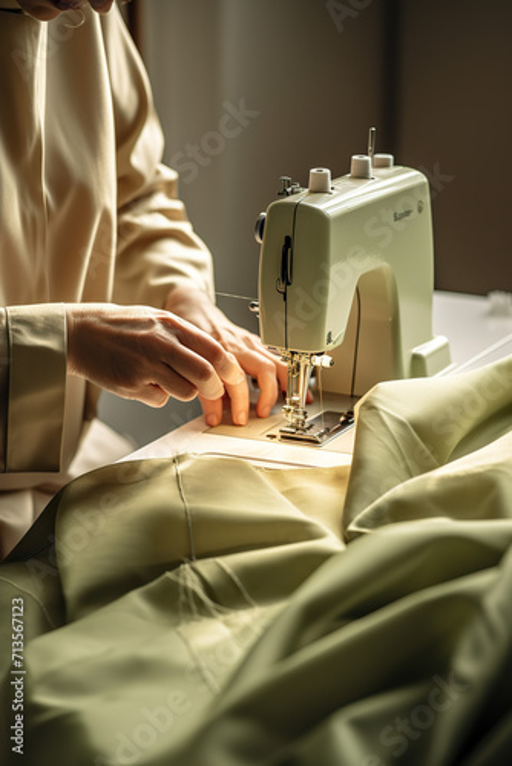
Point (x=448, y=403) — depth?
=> 1.3 m
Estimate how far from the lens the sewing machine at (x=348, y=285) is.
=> 1.4 m
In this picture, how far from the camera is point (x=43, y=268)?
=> 1.5 m
